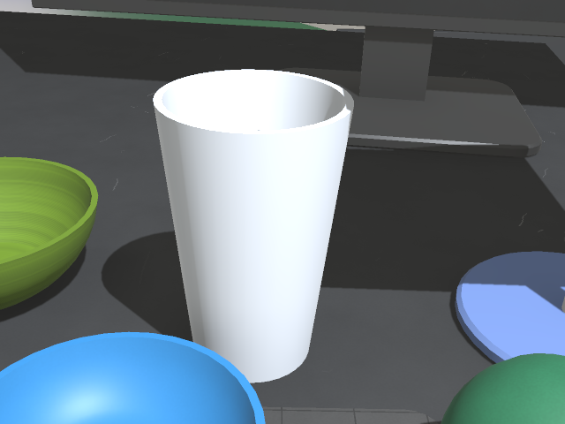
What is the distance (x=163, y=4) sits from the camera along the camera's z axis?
54.2cm

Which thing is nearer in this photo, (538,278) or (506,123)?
(538,278)

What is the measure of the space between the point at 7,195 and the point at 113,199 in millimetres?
67

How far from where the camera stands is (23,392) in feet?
0.766

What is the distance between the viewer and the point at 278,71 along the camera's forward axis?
0.881ft

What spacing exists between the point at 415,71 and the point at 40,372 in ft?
1.343

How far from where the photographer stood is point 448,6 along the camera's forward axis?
516mm

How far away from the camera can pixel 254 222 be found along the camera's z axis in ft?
0.742

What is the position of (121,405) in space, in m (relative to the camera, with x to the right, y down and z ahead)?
(-0.059, 0.071, 0.246)

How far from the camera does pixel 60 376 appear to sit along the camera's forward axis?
0.794 ft

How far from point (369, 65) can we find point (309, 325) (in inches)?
13.19

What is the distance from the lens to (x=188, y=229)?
23.9cm

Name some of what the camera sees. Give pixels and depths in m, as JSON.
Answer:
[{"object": "cup", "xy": [252, 207], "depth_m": 0.223}]

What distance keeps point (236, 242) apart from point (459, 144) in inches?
11.66

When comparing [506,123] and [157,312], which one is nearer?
[157,312]

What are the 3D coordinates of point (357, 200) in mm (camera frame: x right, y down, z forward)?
(47, -7, 417)

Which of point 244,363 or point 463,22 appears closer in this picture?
point 244,363

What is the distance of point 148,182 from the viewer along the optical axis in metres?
0.431
